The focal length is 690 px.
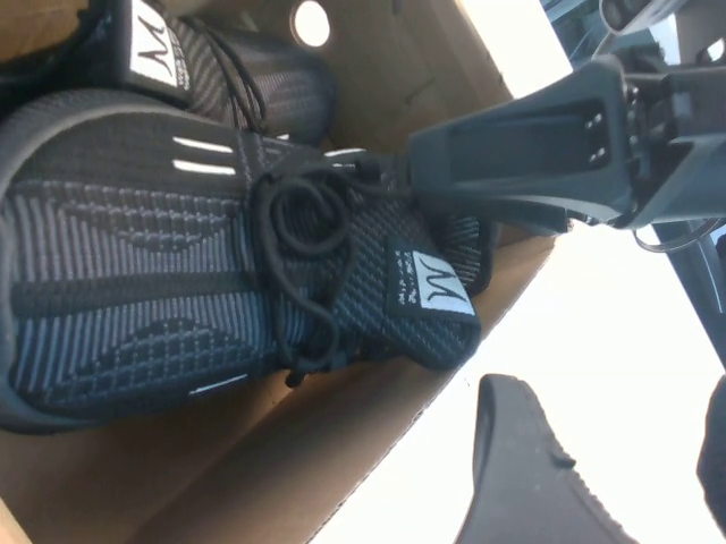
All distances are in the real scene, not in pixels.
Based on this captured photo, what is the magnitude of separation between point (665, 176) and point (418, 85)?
0.167 m

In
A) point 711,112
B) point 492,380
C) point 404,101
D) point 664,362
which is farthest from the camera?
point 664,362

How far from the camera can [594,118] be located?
0.225 metres

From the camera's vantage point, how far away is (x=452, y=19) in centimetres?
33.3

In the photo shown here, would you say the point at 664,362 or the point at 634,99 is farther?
the point at 664,362

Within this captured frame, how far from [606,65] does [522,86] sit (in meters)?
0.451

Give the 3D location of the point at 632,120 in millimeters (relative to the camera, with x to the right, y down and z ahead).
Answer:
(86, -53, 219)

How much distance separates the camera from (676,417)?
0.660m

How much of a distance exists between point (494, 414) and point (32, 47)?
20.0cm

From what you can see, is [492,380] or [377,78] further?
[377,78]

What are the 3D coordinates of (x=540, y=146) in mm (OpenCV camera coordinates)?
(62, -48, 236)

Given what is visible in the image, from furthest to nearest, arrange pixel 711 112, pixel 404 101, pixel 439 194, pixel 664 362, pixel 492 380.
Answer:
pixel 664 362
pixel 404 101
pixel 439 194
pixel 711 112
pixel 492 380

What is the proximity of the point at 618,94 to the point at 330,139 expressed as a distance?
0.202 meters

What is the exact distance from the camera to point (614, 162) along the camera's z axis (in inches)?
8.72

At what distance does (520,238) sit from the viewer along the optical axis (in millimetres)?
364

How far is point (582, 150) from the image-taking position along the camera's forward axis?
22.7 cm

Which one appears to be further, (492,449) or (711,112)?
(711,112)

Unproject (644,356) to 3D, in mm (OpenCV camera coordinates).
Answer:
(270, 65, 655)

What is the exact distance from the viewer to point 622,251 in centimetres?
69.1

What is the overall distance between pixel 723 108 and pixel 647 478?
461mm

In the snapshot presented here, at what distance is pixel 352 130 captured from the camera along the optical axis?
38.8cm

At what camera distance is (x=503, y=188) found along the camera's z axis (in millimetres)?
248

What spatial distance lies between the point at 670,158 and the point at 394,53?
0.585ft
